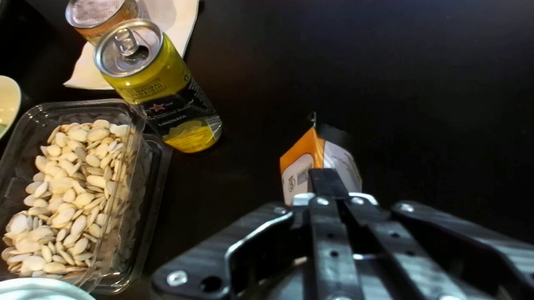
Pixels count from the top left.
grip width for the yellow can (meters)	0.055
Euclidean distance the packet at pixel (x=342, y=160) to the yellow can at pixel (x=167, y=89) (meters)	0.154
length estimate for the yellow can (meters)	0.147
nearest to cam (the packet|the yellow can)	packet
